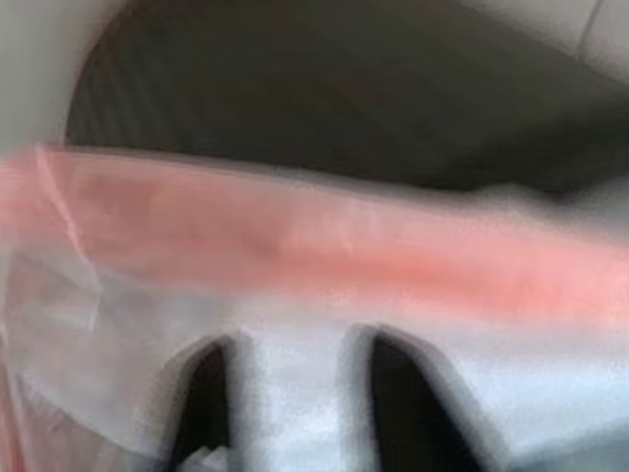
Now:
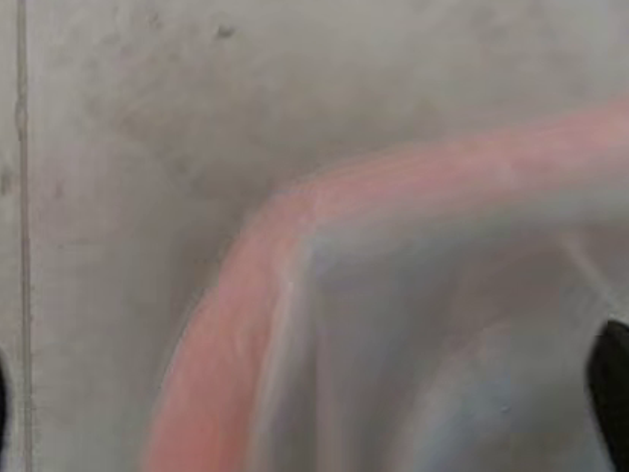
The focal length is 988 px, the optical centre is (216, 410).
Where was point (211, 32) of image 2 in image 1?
out of view
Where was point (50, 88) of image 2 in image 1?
out of view
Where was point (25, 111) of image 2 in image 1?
out of view
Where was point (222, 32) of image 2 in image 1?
out of view
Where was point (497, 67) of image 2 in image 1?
out of view
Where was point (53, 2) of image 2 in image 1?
out of view
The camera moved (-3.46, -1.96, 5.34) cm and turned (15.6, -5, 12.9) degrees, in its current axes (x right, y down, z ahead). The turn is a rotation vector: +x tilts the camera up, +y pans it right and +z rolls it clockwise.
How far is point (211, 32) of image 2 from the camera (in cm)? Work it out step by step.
Same point in image 1: out of view, so can't triangulate
Depth by eye ≈ 38.1 cm
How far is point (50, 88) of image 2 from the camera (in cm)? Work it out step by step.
Same point in image 1: out of view, so can't triangulate
Depth by eye ≈ 37.8 cm
